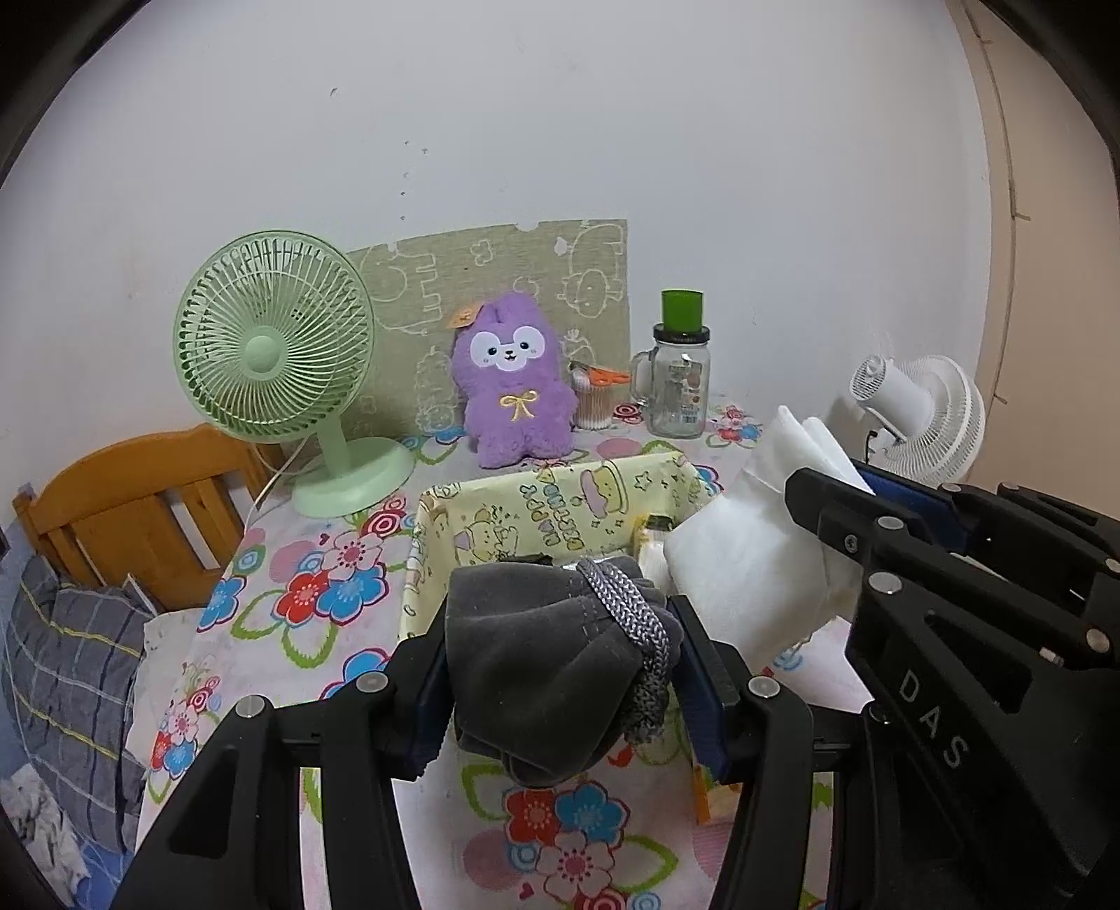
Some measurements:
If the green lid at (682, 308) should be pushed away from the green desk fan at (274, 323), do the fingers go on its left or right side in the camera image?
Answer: left
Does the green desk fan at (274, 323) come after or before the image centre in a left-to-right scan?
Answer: before
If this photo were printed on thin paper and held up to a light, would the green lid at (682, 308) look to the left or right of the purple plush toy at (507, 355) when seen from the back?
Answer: left
